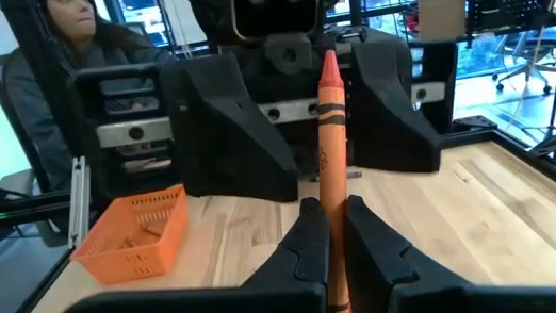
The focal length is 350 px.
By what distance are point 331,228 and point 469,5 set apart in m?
2.342

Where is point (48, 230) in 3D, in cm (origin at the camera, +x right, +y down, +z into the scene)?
(-86.4, 28.1, 137.5)

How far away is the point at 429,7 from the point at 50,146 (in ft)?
6.835

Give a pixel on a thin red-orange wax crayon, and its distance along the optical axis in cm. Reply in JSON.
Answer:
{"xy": [330, 136], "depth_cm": 10.3}

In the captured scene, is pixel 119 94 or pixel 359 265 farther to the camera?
pixel 119 94

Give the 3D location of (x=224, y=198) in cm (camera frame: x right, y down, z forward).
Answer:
(-9.2, 7.4, 61.6)

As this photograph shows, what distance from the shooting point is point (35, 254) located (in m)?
2.129

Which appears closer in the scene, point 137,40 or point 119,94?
point 119,94

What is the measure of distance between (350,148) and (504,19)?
7.714 ft

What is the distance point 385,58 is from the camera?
0.151 m

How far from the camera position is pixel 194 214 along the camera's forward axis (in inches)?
23.07

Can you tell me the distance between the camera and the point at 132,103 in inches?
6.47

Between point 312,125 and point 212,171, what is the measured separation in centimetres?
5.8

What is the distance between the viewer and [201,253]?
0.487 m

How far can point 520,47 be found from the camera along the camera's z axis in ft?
10.173

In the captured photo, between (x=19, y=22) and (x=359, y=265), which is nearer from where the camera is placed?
(x=359, y=265)

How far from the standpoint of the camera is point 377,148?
0.136 metres

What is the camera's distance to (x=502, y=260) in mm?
363
